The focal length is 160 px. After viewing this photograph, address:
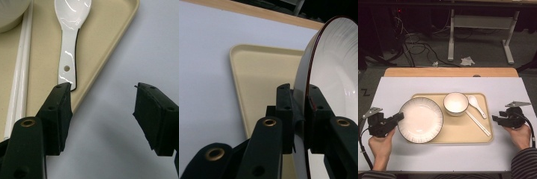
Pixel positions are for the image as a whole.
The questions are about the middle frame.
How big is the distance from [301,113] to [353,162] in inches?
1.61

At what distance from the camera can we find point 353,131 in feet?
0.21

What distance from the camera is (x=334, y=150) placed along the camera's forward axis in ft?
0.23

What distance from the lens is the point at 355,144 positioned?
58 mm

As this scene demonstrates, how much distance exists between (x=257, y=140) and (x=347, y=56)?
18.1cm

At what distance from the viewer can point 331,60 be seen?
188mm

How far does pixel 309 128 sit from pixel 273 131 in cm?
2.4

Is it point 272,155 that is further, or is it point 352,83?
point 352,83

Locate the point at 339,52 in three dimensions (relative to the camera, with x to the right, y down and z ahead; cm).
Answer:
(8.6, -4.5, 18.9)

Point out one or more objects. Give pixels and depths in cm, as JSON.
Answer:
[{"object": "plate", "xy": [346, 78], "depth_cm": 20.7}]

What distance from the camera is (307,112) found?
8.7cm

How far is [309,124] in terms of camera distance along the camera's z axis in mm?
83

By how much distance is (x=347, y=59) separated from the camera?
0.20 m

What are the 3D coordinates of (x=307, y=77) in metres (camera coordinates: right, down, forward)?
(0.023, -0.007, 0.094)

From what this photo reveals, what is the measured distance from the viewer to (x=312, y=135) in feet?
0.26

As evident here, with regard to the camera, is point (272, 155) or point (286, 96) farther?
point (286, 96)

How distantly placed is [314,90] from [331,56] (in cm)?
10.1

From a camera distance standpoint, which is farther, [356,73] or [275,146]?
[356,73]
